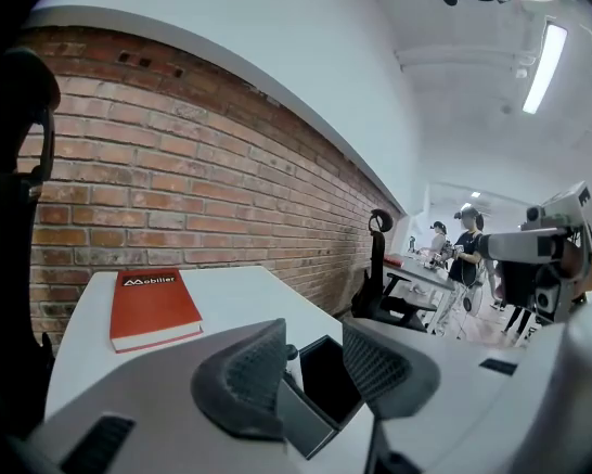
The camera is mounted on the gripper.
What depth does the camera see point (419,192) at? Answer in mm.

2177 millimeters.

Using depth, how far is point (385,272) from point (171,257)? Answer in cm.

151 centimeters.

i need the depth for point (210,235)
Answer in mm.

559 millimeters.

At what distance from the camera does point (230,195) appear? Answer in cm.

57 centimeters.

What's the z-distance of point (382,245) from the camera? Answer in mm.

958 millimeters.

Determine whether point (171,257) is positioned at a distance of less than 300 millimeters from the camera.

No.

